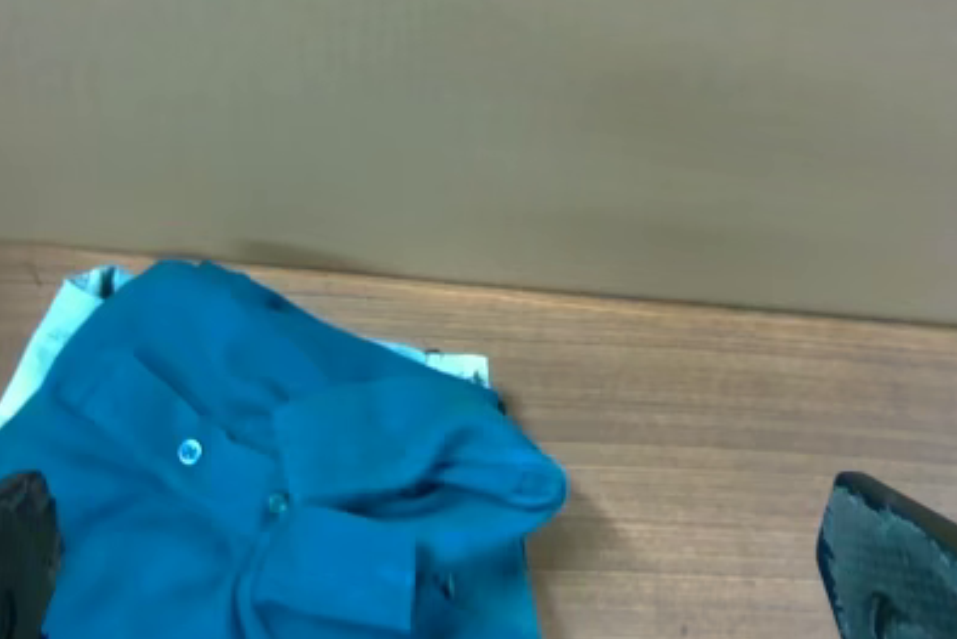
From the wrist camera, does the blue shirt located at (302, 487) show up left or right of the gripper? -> left
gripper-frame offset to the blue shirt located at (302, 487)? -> left by 6.2 centimetres / down by 17.8 centimetres / forward by 18.7 centimetres
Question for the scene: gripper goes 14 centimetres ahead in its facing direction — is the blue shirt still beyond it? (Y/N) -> Y
